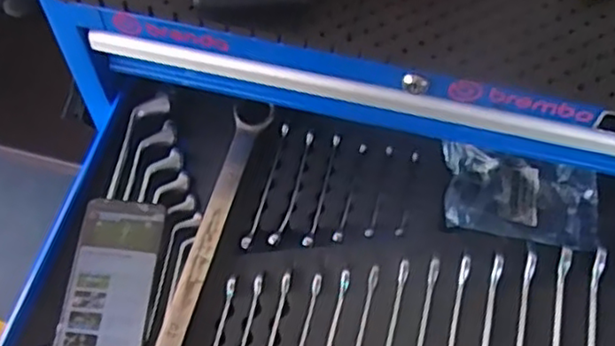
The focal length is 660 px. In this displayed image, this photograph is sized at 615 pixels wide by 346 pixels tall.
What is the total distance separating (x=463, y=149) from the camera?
2.163 feet

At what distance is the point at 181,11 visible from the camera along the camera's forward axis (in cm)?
54.6

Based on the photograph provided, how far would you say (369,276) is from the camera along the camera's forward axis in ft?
1.965

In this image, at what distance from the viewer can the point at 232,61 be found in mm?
569

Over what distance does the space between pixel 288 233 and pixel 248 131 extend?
11.6cm

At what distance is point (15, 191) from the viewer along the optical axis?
1.508m

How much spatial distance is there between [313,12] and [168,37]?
0.128 metres

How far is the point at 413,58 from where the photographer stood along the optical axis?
52.6 centimetres

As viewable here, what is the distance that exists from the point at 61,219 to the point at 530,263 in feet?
1.429

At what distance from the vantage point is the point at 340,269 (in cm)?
60.3

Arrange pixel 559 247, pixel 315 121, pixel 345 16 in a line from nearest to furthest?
pixel 345 16 → pixel 559 247 → pixel 315 121

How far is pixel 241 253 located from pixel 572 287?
297 mm

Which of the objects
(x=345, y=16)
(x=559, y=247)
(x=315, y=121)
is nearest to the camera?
(x=345, y=16)

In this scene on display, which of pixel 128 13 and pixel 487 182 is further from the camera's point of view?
pixel 487 182

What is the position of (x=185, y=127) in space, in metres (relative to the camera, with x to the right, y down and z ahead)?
(-0.127, -0.047, 0.681)

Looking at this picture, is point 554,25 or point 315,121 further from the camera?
point 315,121

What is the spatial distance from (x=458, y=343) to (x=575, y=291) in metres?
0.116

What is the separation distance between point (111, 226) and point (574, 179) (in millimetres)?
441

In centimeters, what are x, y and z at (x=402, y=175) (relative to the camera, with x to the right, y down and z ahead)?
(9.4, 0.3, 65.8)

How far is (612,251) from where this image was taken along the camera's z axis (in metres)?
0.607

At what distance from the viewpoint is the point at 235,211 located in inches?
24.64

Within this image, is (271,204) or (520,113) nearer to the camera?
(520,113)

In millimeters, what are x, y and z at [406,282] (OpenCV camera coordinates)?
(89, 99, 595)
